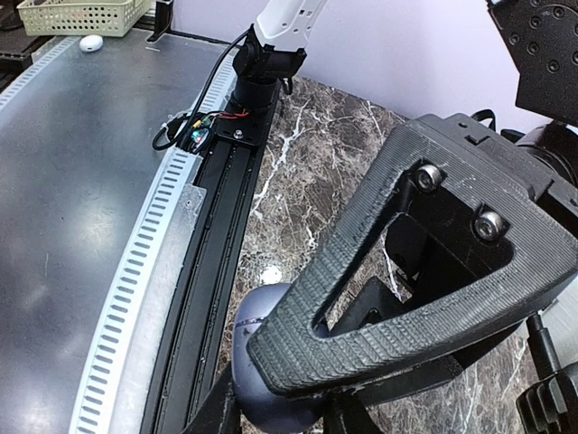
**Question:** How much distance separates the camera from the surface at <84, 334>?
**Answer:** Around 25.0 cm.

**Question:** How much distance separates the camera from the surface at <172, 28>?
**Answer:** Around 57.6 cm.

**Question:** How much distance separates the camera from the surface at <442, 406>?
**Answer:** Around 31.0 cm.

